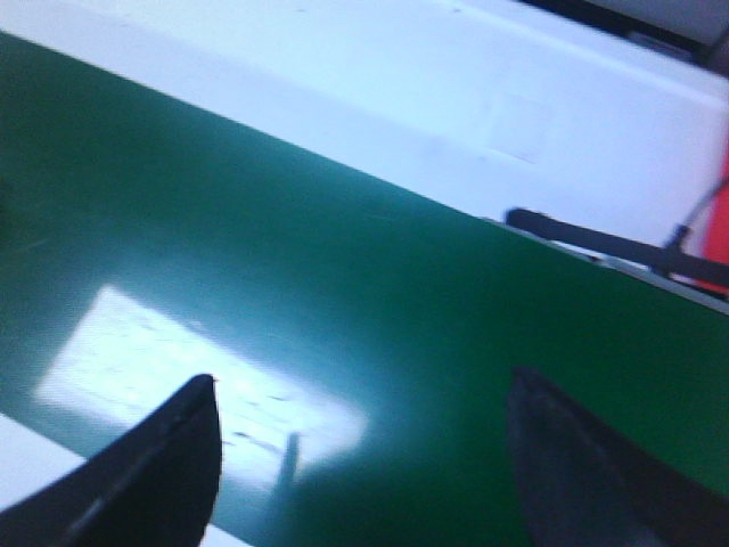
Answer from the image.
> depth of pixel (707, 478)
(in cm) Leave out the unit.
20
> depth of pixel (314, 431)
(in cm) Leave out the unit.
21
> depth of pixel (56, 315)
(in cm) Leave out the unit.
22
